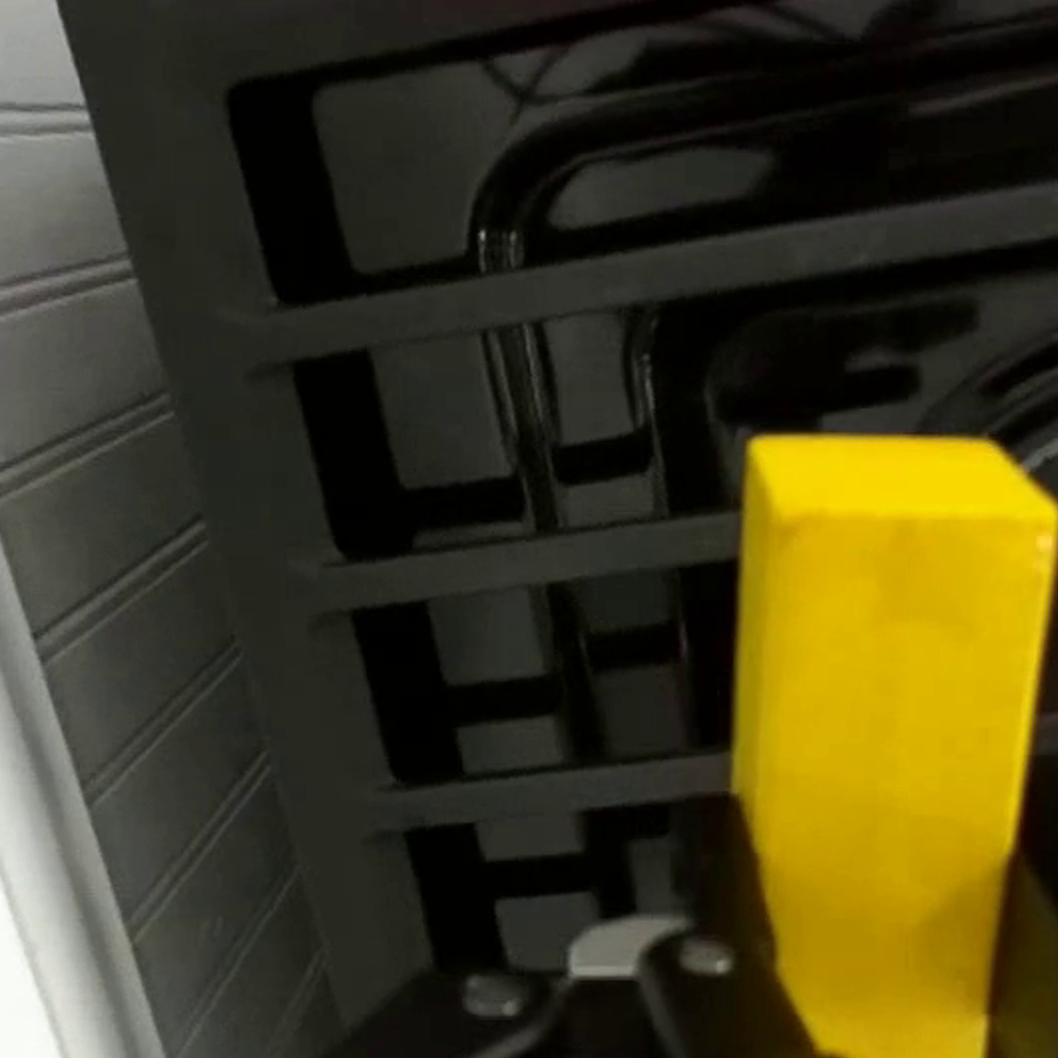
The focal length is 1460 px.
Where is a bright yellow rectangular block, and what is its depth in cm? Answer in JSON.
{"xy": [895, 525], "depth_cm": 14.1}
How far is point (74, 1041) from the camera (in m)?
0.374
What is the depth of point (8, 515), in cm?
37.7
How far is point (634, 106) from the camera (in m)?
0.283
